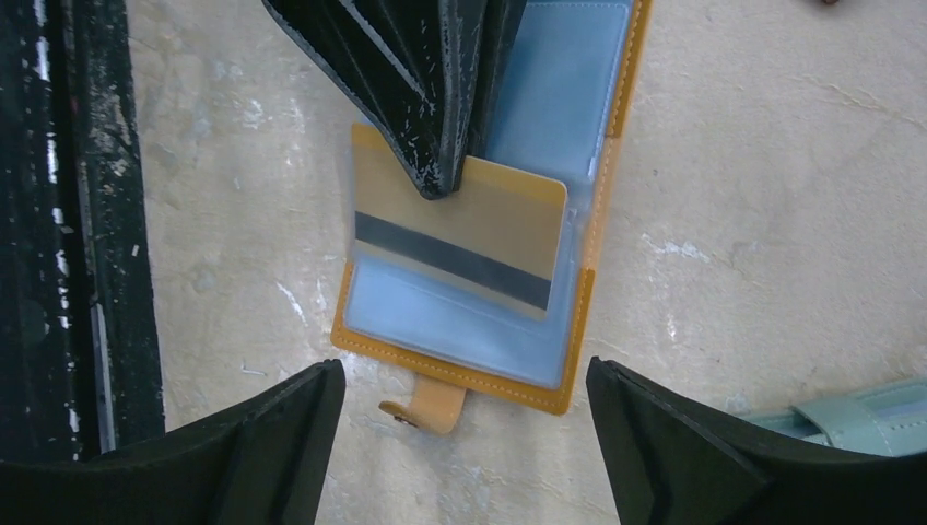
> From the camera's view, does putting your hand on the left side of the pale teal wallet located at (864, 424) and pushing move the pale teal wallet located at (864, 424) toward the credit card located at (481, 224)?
no
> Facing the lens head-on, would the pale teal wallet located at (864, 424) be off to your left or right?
left
